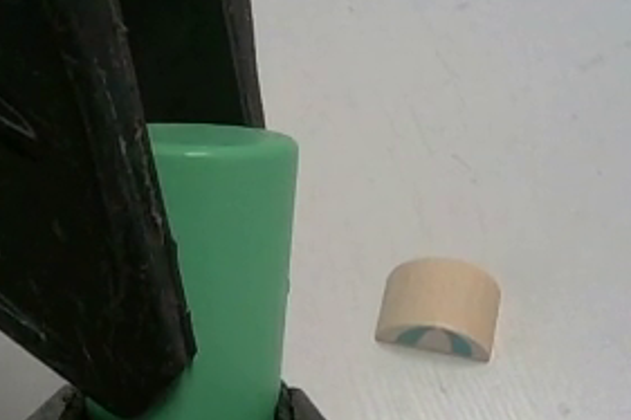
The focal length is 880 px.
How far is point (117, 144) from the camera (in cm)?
10.3
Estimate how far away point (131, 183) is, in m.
0.10
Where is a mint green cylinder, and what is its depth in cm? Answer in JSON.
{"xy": [203, 297], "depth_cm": 11.7}
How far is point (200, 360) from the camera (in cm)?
11.9
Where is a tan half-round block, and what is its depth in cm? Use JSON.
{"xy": [441, 313], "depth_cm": 32.2}
